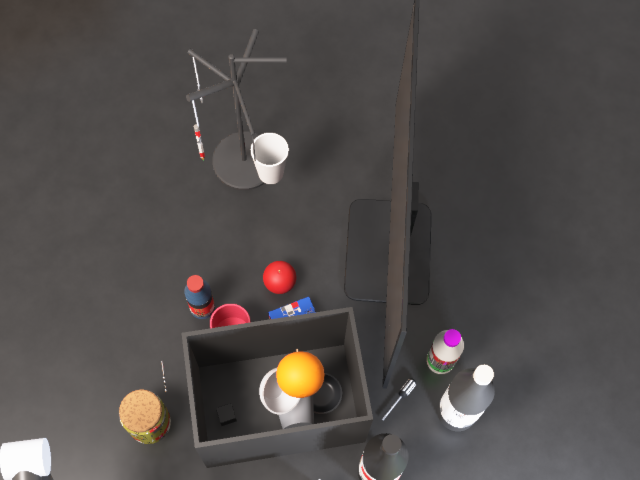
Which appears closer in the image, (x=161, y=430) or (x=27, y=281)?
(x=161, y=430)

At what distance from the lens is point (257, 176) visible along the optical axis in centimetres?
202.0

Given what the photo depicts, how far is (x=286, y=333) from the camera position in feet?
5.782

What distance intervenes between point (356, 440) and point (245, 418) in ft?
0.709

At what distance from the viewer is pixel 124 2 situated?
218.9 centimetres

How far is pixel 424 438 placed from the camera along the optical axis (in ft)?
6.039

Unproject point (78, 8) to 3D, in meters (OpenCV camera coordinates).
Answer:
(-0.541, -0.519, 2.181)

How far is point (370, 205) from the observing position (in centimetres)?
200.5

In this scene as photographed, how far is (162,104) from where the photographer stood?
209.5 cm

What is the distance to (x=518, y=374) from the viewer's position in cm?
188.9

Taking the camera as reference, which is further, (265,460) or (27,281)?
(27,281)

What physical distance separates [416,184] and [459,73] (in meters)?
0.507

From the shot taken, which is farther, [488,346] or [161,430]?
[488,346]

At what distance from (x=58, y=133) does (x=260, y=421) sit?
75.4 cm

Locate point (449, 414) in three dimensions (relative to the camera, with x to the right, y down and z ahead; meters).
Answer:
(0.235, 0.316, 1.763)

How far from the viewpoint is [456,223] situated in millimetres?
2004

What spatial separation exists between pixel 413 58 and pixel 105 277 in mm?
768
